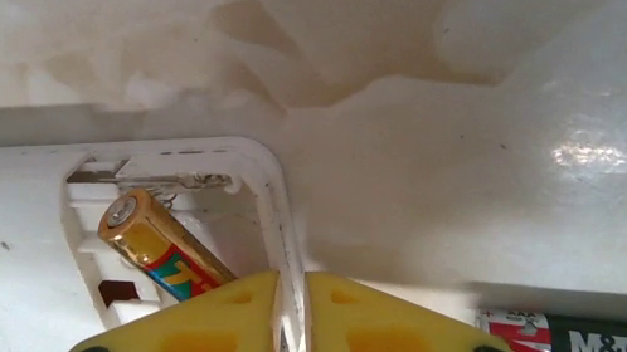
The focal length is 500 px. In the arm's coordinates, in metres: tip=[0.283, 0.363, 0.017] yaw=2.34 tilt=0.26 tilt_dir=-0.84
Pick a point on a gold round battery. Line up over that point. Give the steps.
Gold round battery: pixel (151, 240)
Where the gripper would land: (302, 267)
Error right in the picture ≈ -0.021 m
Error up in the picture ≈ 0.019 m
Picture right, in the arm's axes = (cos(yaw), sin(yaw)) = (cos(2.34), sin(2.34)) = (-0.696, 0.718)
Picture up, in the arm's axes = (-sin(yaw), cos(yaw)) = (-0.718, -0.696)
Move = error right × picture right + error up × picture up = -0.021 × (-0.696, 0.718) + 0.019 × (-0.718, -0.696) = (0.001, -0.028) m
New position = tip + move = (0.283, 0.363) + (0.001, -0.028) = (0.284, 0.335) m
Distance to move = √(0.001² + (-0.028)²) = 0.028 m
Lined up before moving (within 0.02 m)? 0.028 ≥ 0.02, so no
